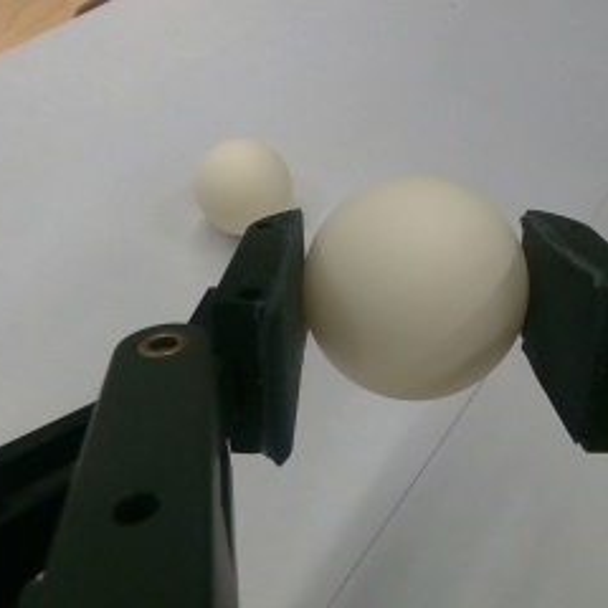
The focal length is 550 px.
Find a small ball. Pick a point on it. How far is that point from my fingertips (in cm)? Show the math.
Where the fingertips would meet: pixel (401, 280), depth ≈ 10.8 cm
Small ball: pixel (244, 186), depth ≈ 21.4 cm
Ahead = object depth − fingertip depth = 21.4 − 10.8 = 10.6 cm
Right of the fingertips ≈ -5.6 cm
Down from the fingertips ≈ -4.1 cm
Total distance = √(ahead² + right² + down²) = √(10.6² + (-5.6)² + (-4.1)²) = 12.7 cm
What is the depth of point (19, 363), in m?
0.200
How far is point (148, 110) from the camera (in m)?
0.277
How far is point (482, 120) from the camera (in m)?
0.300
